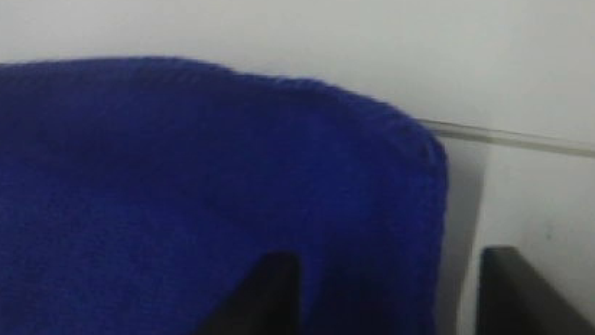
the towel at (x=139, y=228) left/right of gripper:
Left
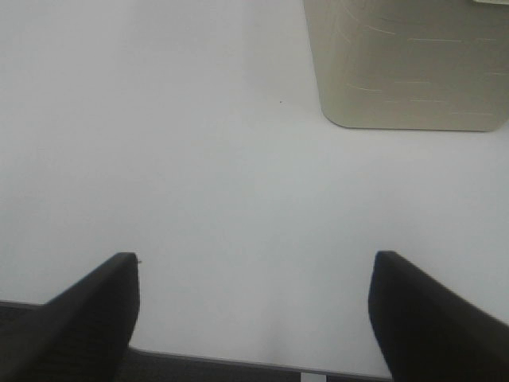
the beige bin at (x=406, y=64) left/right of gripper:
Right
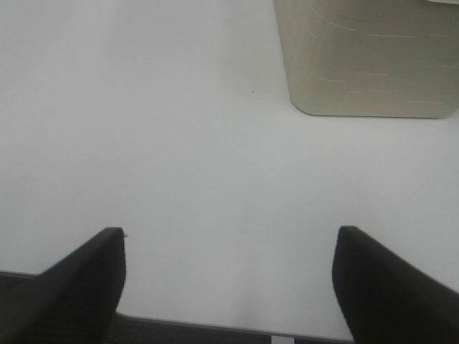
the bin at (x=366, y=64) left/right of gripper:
Right
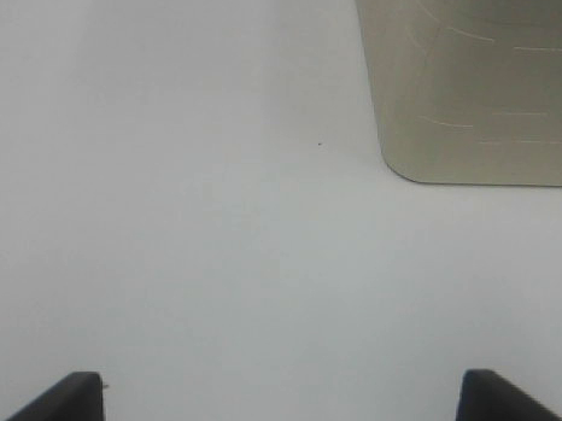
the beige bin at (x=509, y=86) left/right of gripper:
Right
